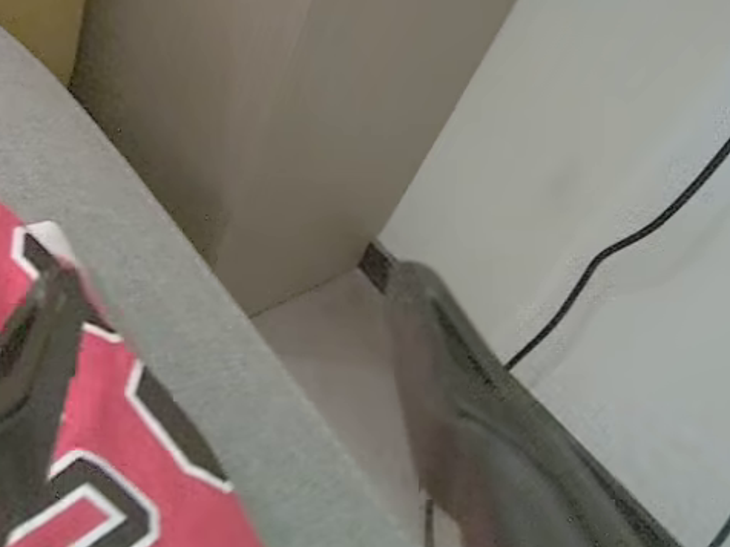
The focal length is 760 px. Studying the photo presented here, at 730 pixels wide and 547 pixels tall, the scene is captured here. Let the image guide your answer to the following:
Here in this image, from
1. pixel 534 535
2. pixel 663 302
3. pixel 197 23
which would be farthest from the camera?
pixel 663 302

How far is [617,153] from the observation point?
0.663m

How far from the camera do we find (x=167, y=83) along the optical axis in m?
0.555

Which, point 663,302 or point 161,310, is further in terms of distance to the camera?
point 663,302

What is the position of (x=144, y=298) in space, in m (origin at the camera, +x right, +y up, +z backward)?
(-0.082, -0.010, -0.275)

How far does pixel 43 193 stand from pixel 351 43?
0.284m

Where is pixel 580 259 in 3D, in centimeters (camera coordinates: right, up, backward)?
(18.8, 1.3, -72.4)

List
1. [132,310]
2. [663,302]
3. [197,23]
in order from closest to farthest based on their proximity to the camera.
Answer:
[132,310], [197,23], [663,302]

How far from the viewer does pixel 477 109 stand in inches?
28.28

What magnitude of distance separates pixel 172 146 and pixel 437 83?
0.236 meters

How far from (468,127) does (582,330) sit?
0.214m

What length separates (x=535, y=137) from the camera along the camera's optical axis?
0.698 meters

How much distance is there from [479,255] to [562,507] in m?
0.716

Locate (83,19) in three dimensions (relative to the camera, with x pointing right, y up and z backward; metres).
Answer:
(-0.230, 0.211, -0.587)

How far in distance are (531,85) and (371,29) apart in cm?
21.2

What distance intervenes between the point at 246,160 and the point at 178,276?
261 millimetres

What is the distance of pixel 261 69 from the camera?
0.489m

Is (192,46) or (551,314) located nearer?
(192,46)

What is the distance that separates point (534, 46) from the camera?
0.663 meters

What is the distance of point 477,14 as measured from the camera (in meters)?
0.616

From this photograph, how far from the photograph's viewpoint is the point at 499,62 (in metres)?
0.686

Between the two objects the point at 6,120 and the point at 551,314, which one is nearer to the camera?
the point at 6,120

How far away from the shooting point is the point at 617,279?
0.710m
